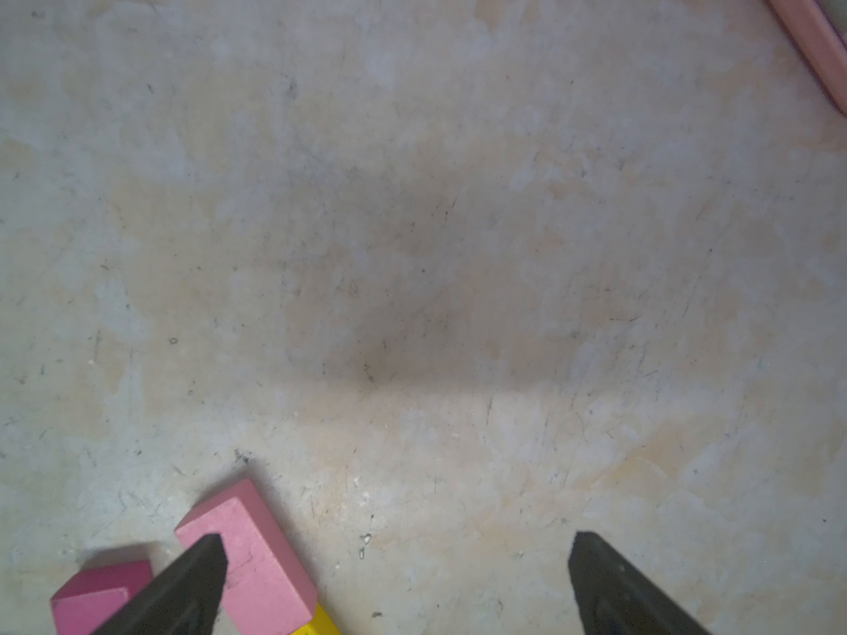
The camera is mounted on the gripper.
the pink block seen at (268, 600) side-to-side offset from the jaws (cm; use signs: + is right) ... -5
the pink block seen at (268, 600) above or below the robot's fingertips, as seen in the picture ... below
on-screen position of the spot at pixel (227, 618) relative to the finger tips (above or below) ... below
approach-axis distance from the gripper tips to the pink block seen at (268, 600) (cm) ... 2
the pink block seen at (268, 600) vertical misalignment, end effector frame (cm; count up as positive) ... -7
